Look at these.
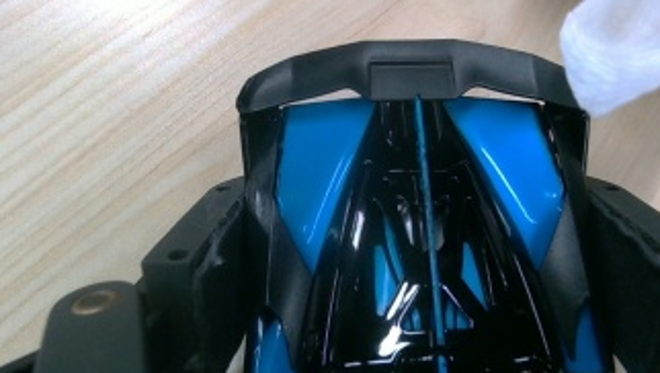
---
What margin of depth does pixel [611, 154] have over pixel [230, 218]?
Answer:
From the camera, pixel [611, 154] is more distant than pixel [230, 218] by 1.4 in.
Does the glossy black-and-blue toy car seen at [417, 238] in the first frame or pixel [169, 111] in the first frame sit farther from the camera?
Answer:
Between the glossy black-and-blue toy car seen at [417, 238] in the first frame and pixel [169, 111] in the first frame, the more distant from the lens is pixel [169, 111] in the first frame.
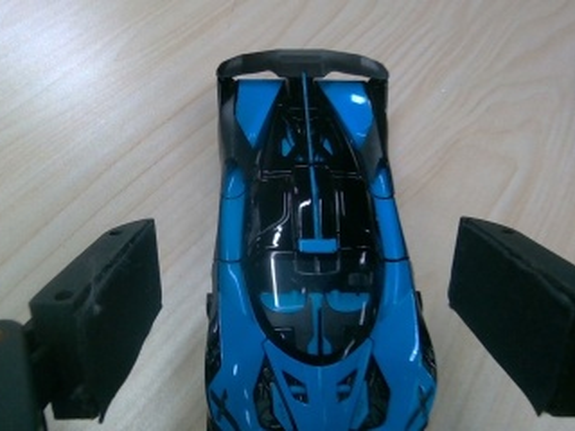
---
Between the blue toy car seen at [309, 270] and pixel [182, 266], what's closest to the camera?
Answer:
Of the blue toy car seen at [309, 270] and pixel [182, 266], the lower depth value goes to the blue toy car seen at [309, 270].
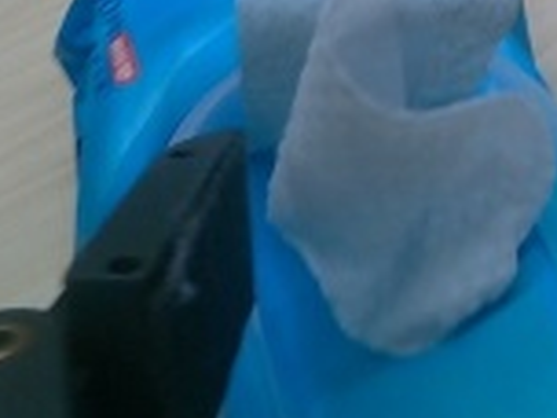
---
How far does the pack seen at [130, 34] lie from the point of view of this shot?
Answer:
The depth at the pack seen at [130, 34] is 6.6 in.
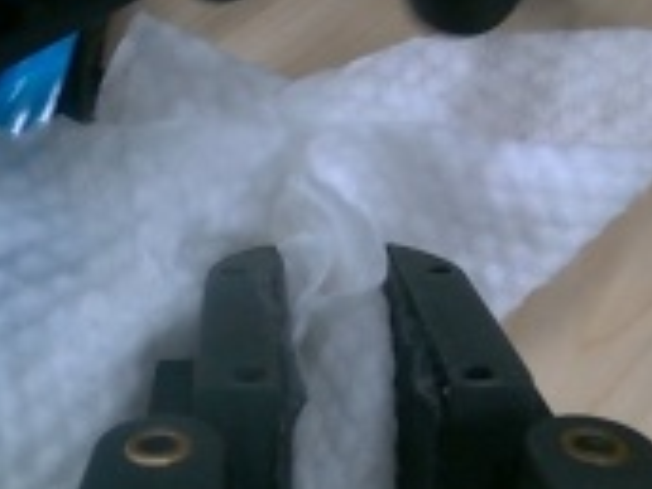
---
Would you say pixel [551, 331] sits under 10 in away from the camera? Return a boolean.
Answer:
True
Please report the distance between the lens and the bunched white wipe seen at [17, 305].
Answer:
In camera coordinates, the bunched white wipe seen at [17, 305] has a depth of 3.2 in.
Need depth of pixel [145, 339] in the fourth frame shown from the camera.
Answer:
By my estimate, pixel [145, 339] in the fourth frame shown is 3.5 in from the camera.
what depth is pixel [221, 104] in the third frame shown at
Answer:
Pixel [221, 104] in the third frame shown lies at roughly 5.8 in from the camera.
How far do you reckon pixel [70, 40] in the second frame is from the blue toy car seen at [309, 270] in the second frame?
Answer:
A straight line from pixel [70, 40] in the second frame to the blue toy car seen at [309, 270] in the second frame would be 7.2 in long.
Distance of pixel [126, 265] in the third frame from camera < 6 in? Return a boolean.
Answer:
True
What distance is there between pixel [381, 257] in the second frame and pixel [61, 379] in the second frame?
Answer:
Taking depth into account, pixel [381, 257] in the second frame and pixel [61, 379] in the second frame are 3.6 in apart.
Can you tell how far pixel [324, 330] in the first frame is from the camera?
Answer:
Measured from the camera, pixel [324, 330] in the first frame is 2.7 in away.
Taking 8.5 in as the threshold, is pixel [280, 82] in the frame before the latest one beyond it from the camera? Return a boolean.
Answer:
False
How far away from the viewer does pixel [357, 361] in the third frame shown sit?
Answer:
The z-distance from the camera to pixel [357, 361] in the third frame shown is 4.8 in.
